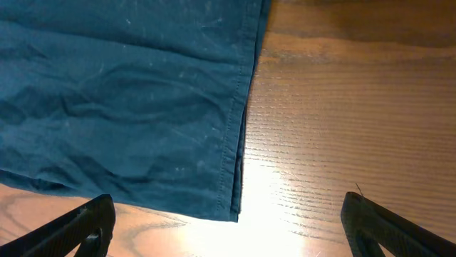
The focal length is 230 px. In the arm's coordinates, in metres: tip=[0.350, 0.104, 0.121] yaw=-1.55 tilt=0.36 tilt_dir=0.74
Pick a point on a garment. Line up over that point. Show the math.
Garment: pixel (127, 71)
Going straight down, the gripper lands at: (259, 142)
Offset right in the picture ≈ -0.137 m
Offset up in the picture ≈ 0.068 m
Picture right, in the arm's axes = (cos(yaw), sin(yaw)) = (cos(-1.55), sin(-1.55)) = (0.021, -1.000)
Picture up, in the arm's axes = (-sin(yaw), cos(yaw)) = (1.000, 0.021)
Move = offset right × picture right + offset up × picture up = -0.137 × (0.021, -1.000) + 0.068 × (1.000, 0.021) = (0.065, 0.138) m
Goal = tip + move = (0.350, 0.104) + (0.065, 0.138) = (0.415, 0.242) m
Length of the move = √(0.065² + 0.138²) = 0.153 m
Already lined up (within 0.02 m)? 0.153 ≥ 0.02, so no
